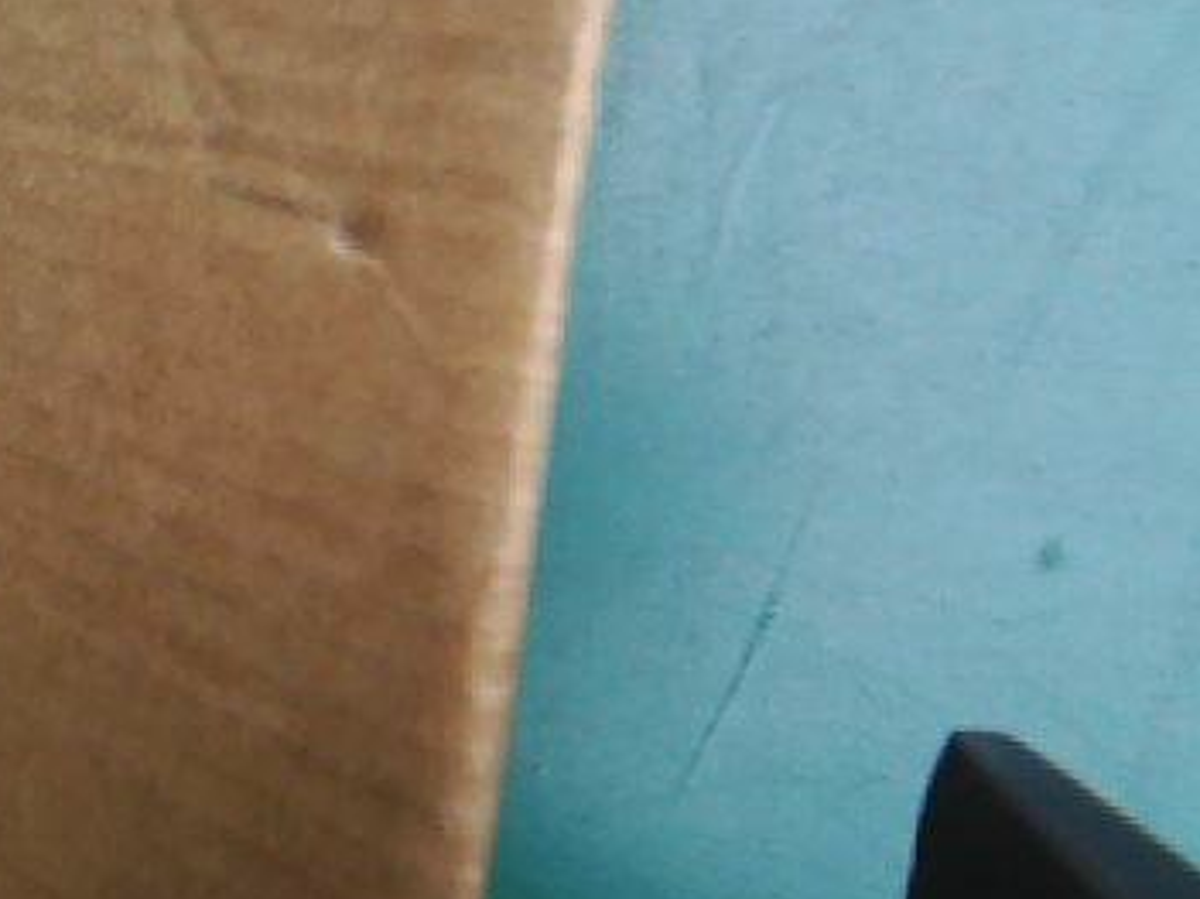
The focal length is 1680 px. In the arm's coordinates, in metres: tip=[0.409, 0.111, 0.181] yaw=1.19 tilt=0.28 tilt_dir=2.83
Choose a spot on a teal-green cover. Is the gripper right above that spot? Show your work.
Teal-green cover: at (1023, 367)
Spot straight below the gripper: (409, 588)
Offset right in the picture ≈ 0.076 m
Offset up in the picture ≈ 0.030 m
Picture right, in the arm's axes = (cos(yaw), sin(yaw)) = (cos(1.19), sin(1.19)) = (0.372, 0.928)
Picture up, in the arm's axes = (-sin(yaw), cos(yaw)) = (-0.928, 0.372)
Move = offset right × picture right + offset up × picture up = 0.076 × (0.372, 0.928) + 0.030 × (-0.928, 0.372) = (0.000, 0.082) m
Target = tip + move = (0.409, 0.111) + (0.000, 0.082) = (0.409, 0.193) m
Distance to move = √(0.000² + 0.082²) = 0.082 m
Lined up (within 0.02 m)? 0.082 ≥ 0.02, so no
